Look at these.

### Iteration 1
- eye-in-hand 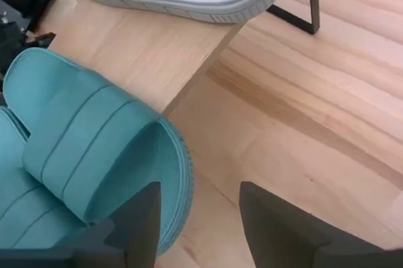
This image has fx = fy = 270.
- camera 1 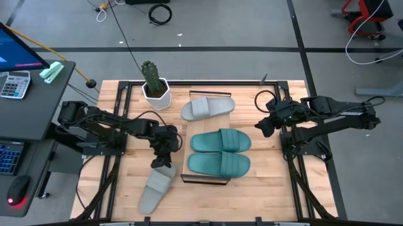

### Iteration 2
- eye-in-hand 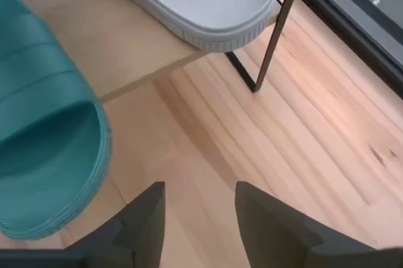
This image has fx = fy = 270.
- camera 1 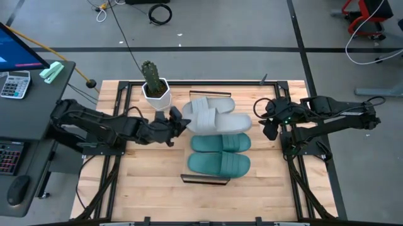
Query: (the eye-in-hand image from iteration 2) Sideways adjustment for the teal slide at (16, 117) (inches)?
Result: left 4.4
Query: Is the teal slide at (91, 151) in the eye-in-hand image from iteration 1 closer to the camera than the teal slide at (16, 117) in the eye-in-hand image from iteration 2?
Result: No.
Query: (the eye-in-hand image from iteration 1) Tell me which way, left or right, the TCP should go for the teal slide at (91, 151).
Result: left
